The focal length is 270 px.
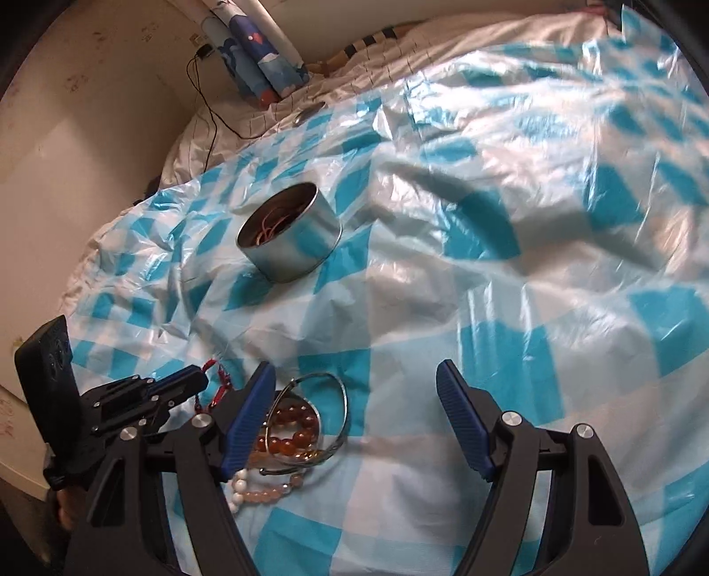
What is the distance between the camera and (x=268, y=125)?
667 mm

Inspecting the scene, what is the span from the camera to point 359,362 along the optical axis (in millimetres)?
161

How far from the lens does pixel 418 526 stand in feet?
0.287

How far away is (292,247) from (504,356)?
0.185 meters

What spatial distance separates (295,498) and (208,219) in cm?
47.6

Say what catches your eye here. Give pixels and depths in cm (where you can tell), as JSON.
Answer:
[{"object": "tin", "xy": [290, 239], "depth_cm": 22.4}, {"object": "bangles", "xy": [341, 399]}]

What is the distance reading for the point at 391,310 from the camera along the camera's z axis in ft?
0.547

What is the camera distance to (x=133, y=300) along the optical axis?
0.382 metres

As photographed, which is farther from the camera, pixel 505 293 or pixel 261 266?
pixel 261 266

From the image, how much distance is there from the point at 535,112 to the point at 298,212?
289mm

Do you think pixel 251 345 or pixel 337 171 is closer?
pixel 251 345

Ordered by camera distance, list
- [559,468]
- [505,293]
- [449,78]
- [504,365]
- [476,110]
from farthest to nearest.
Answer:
[449,78], [476,110], [505,293], [504,365], [559,468]

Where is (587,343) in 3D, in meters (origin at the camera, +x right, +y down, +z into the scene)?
(0.116, 0.023, 0.098)

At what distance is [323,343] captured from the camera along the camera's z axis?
17.8cm

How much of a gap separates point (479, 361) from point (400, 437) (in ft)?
0.177

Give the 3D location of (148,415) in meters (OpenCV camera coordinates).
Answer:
(-0.144, 0.082, 0.135)

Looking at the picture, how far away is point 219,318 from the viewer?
0.255m

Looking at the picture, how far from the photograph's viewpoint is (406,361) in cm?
14.4
